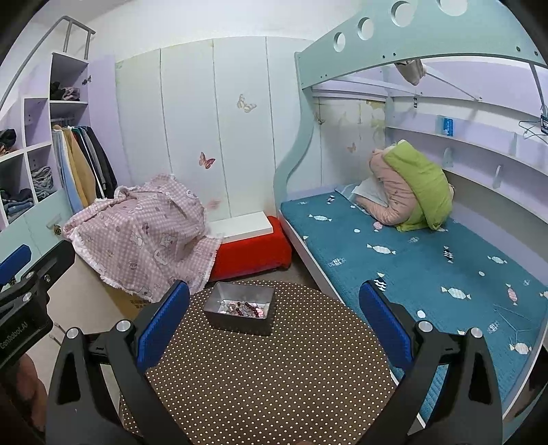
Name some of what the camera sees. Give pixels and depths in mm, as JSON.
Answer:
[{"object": "dotted table", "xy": [274, 376], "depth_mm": 325}, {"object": "jewelry", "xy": [244, 308], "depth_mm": 488}, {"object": "tin", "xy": [219, 320], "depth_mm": 415}]

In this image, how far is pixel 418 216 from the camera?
1.118 metres

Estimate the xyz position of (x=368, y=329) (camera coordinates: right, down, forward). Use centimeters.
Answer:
(20.7, 23.3, 38.7)

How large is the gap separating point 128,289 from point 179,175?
3.017 ft

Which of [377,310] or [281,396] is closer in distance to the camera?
[377,310]

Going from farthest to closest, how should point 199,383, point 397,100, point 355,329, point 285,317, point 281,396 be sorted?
point 397,100 > point 285,317 > point 355,329 > point 199,383 > point 281,396

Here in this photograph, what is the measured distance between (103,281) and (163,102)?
126.1 centimetres

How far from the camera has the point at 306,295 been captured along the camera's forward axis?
1.684 feet

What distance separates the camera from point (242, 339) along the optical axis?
0.409 m

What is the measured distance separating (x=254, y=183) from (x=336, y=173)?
0.721 metres

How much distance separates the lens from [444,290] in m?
0.714

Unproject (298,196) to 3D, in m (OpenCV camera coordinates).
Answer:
(0.210, -0.223, 1.780)

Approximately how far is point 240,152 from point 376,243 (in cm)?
113.7

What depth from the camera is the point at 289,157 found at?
160.6 cm

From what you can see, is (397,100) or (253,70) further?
(397,100)

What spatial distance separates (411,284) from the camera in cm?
80.5

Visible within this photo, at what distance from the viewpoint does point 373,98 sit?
1504 mm

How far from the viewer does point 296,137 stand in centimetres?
156.3
